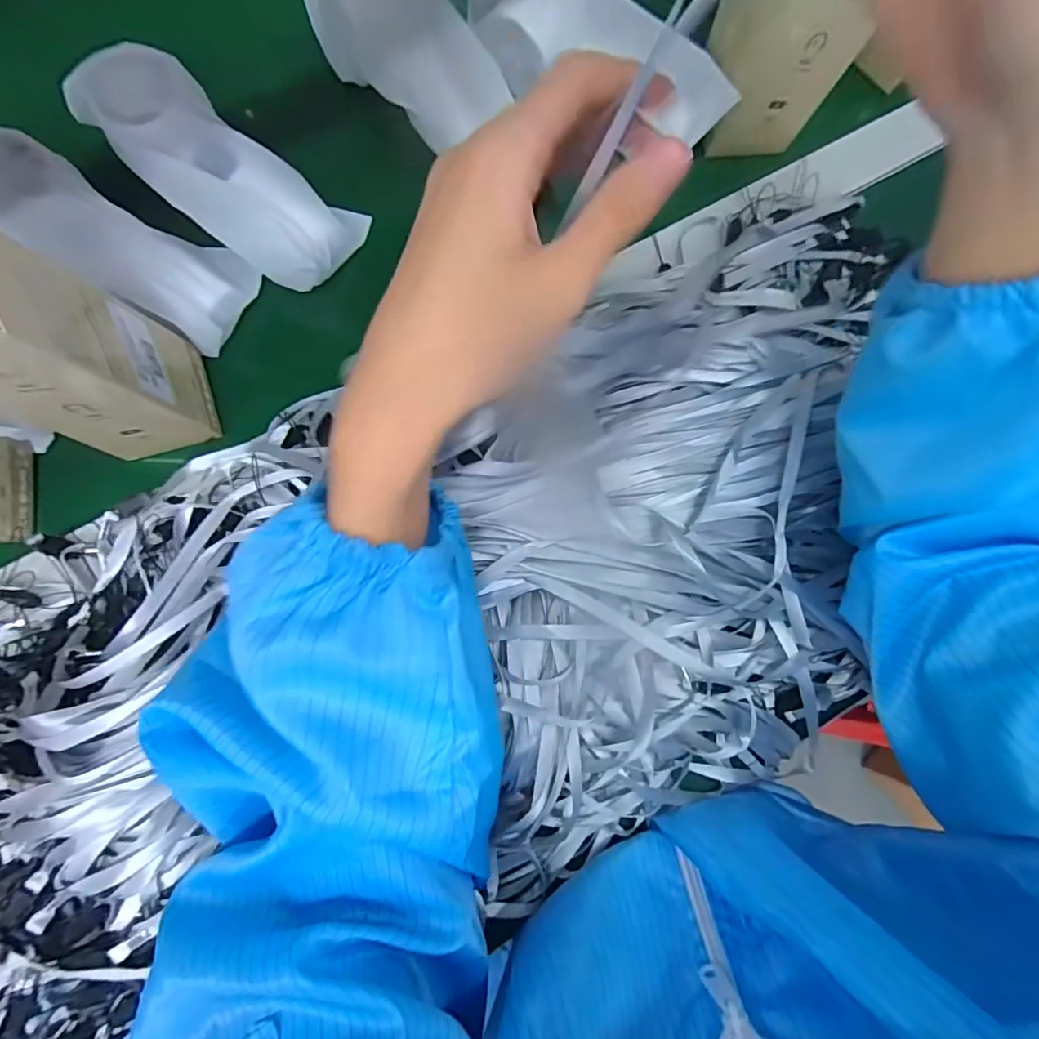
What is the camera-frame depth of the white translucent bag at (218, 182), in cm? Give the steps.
Edges: (84, 59), (339, 268)
Physical size across the line of sight ≈ 20.2 cm
Apparent size = √((339 - 84)² + (268 - 59)²) = 330 px
Focal length ≈ 540 px
Depth = focal length × physical size / apparent size = 540 × 20.2 / 330 = 33.1 cm
